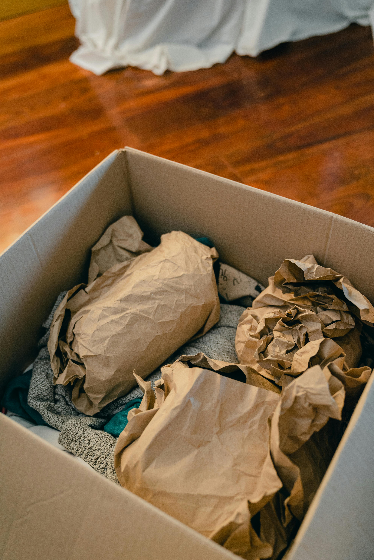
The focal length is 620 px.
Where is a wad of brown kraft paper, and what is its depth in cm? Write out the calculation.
Location: (132, 316)
Edges: (61, 383), (204, 246)
Size in pixels = sqrt((204 - 61)^2 + (383 - 246)^2) = 198 px
Actual size ≈ 26.0 cm
Depth = focal length * actual size / size in pixels = 620 * 26.0 / 198 = 81.4 cm
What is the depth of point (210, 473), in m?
0.633
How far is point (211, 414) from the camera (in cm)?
66.1
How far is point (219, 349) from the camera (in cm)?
83.1
